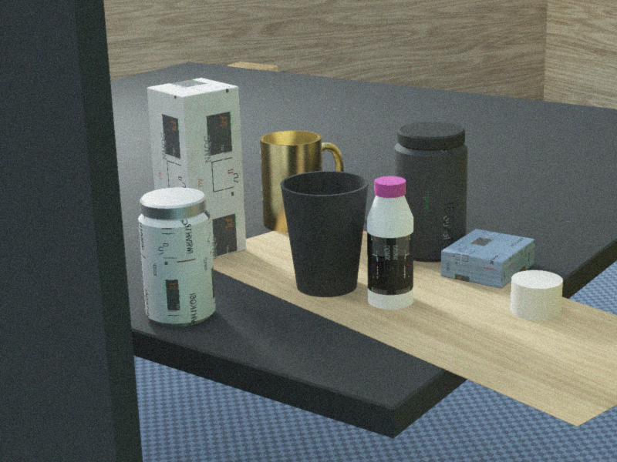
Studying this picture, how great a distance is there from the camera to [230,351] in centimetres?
101.1

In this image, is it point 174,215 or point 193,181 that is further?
point 193,181

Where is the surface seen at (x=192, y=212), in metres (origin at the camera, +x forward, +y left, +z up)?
(1.034, 0.108, 0.017)

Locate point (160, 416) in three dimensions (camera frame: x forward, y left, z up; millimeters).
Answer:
(2512, 336, -421)

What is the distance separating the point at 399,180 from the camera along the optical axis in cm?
107.3

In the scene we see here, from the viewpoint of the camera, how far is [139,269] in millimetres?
1219

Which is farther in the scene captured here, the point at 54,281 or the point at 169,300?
the point at 169,300

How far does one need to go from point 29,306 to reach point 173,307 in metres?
0.427

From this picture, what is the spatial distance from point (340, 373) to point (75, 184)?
1.440 feet

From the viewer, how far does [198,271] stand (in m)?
1.051

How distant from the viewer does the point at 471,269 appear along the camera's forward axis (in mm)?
1149

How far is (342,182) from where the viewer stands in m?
1.156

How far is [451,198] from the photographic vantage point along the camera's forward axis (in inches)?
46.79

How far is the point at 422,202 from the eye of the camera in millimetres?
1187

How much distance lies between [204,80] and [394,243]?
32.1 cm

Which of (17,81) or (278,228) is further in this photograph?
(278,228)

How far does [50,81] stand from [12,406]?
0.699 feet
